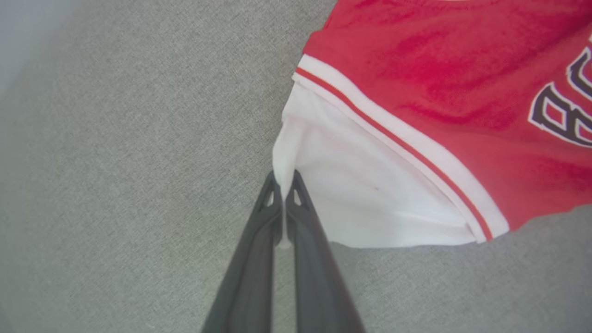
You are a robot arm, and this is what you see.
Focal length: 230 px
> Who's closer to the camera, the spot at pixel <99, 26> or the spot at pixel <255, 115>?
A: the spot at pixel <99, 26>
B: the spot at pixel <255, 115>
B
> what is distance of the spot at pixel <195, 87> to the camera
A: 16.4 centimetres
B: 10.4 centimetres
A
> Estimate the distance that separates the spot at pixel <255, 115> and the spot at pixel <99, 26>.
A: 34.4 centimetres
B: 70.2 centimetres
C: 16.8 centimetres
C
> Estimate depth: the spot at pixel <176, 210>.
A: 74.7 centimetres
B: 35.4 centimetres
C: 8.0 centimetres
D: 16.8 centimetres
D
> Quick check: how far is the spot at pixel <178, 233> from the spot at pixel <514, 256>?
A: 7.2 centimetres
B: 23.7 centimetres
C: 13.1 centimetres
B
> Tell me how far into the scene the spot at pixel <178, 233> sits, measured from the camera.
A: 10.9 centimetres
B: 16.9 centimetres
B
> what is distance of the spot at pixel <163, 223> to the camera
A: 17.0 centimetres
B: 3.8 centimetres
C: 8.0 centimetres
A
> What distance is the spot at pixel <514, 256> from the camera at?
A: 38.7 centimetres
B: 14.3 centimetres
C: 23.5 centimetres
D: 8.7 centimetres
B
